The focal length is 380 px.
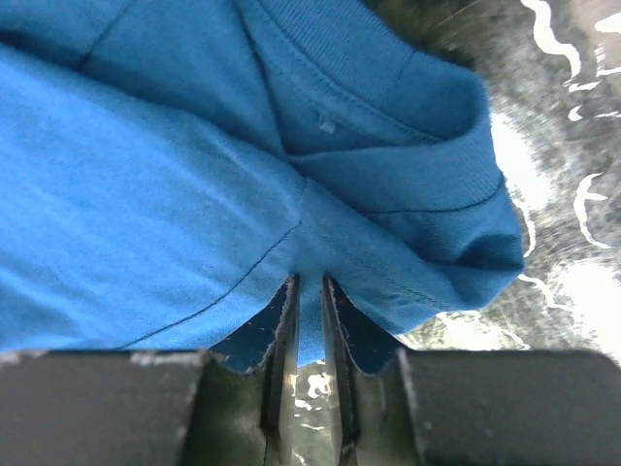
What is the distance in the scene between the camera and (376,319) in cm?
14.4

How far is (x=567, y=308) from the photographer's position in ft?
0.442

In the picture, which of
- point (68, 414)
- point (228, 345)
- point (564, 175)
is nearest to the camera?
point (68, 414)

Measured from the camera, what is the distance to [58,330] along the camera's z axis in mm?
193

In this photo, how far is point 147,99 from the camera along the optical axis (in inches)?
4.77

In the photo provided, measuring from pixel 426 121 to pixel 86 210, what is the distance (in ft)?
0.431

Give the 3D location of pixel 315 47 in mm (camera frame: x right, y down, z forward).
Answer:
(0, -52, 103)

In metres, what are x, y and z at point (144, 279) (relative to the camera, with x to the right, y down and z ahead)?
(-0.074, 0.018, 0.164)

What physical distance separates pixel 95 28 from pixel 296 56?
6.3cm

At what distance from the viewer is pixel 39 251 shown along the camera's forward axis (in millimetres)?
169

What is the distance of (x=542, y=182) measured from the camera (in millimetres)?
111

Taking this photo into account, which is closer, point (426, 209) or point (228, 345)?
point (228, 345)

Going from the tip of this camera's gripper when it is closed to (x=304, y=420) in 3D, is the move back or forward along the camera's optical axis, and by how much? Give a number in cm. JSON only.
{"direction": "forward", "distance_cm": 7.3}

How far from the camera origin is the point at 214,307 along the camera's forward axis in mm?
163

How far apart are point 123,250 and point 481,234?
5.45 inches

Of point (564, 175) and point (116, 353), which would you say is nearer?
point (116, 353)

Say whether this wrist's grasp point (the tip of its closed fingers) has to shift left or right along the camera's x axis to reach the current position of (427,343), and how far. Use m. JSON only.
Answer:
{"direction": "right", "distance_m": 0.050}

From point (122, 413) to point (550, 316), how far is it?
149 millimetres

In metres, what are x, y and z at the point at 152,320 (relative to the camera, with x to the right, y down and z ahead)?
(-0.076, 0.039, 0.178)

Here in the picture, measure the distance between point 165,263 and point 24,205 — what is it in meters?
0.063

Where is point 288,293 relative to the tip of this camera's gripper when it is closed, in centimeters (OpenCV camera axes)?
(-0.7, -0.1, -2.3)

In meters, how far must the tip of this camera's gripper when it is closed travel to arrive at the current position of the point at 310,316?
0.012

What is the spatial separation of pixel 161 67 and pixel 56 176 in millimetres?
64

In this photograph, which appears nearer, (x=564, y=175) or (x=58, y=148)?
(x=564, y=175)

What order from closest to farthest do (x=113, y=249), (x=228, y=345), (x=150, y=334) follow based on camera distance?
(x=228, y=345), (x=113, y=249), (x=150, y=334)

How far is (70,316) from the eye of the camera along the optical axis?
0.188 m

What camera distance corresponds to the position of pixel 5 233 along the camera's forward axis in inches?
6.50
